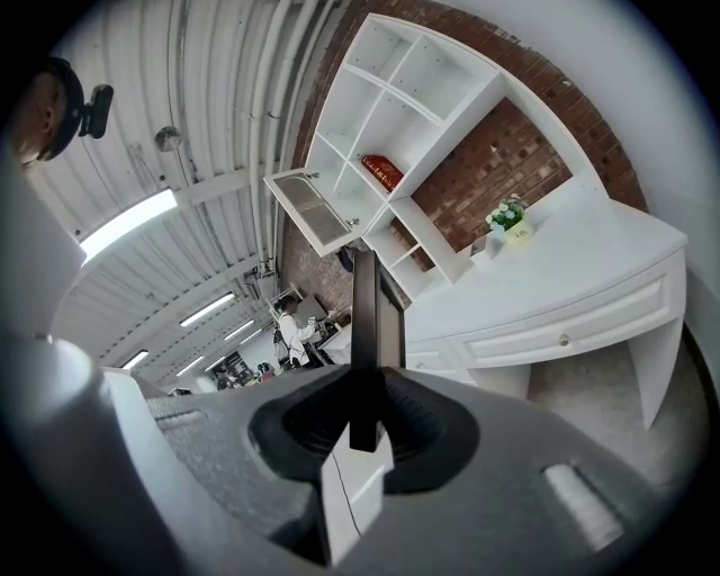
Prompt: Depth check: is the red box at (383, 172) in front of the point at (302, 159) from the camera's point of view?
Response: yes

Prompt: Please tell me the depth of the point at (253, 230) as seen from the camera. Answer in inches.
Response: ~101 inches

Prompt: depth check: the point at (420, 161) vs the point at (217, 257), which is farther
Response: the point at (217, 257)

